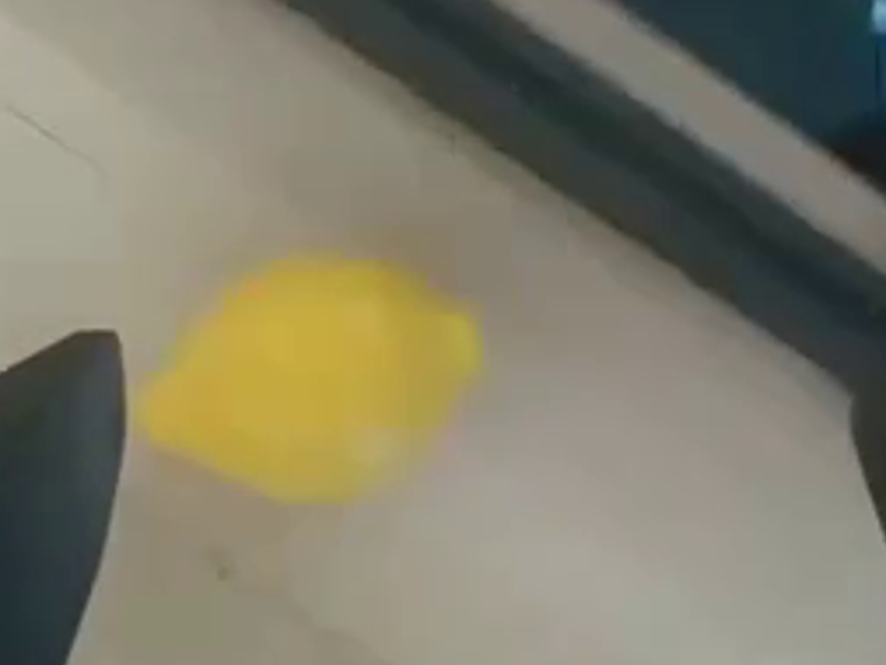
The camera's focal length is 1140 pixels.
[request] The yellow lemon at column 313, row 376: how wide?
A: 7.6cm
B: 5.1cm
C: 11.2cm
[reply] B: 5.1cm
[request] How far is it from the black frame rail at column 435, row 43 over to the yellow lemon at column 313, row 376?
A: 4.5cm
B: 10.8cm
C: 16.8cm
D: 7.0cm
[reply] D: 7.0cm
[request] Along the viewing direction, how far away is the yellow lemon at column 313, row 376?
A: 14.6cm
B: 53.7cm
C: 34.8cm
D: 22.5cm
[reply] D: 22.5cm
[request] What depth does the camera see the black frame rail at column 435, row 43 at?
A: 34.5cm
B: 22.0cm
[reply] B: 22.0cm
